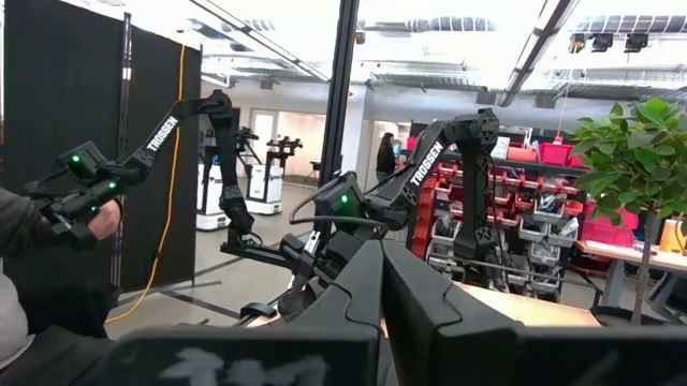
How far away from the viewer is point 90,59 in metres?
1.753

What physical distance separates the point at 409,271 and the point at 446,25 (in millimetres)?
3980

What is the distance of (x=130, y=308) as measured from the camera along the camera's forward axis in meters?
2.022

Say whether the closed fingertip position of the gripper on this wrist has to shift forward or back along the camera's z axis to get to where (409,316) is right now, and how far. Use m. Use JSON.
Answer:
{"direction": "back", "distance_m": 0.037}

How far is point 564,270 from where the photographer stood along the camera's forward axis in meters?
1.982

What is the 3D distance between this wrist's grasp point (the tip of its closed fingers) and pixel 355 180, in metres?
0.471

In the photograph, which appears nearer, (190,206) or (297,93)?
(190,206)

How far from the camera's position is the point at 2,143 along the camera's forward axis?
1.527m

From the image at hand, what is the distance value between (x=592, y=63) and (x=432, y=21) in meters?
1.702

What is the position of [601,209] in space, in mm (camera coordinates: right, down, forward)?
(388, 23, 519)

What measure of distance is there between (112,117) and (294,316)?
6.109 feet

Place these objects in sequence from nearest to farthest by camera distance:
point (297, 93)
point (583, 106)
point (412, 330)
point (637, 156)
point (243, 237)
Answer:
point (412, 330) → point (637, 156) → point (243, 237) → point (583, 106) → point (297, 93)

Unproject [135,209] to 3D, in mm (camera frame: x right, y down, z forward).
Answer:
(-1256, 90, 2069)

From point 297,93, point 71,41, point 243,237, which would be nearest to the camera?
point 243,237

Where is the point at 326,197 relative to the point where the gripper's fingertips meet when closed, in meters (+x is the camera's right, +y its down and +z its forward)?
(-0.039, -0.013, 0.448)

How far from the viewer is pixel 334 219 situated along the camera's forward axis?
1.814 ft

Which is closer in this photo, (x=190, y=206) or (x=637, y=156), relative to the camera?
(x=637, y=156)

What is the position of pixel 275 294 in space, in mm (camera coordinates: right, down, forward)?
(-493, 708, 2458)

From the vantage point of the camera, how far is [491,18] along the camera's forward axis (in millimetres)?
3295

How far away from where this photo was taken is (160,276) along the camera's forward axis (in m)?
2.279

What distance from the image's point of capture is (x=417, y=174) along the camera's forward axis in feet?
2.038

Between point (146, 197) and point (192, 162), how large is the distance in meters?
0.385

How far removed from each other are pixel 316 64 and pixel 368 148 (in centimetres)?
129.3

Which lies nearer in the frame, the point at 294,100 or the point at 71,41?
the point at 71,41

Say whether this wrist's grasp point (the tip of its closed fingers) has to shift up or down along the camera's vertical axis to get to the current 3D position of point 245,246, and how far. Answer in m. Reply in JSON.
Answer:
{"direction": "down", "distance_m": 0.114}

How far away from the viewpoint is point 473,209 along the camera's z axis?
28.37 inches

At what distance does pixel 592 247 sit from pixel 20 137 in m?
2.919
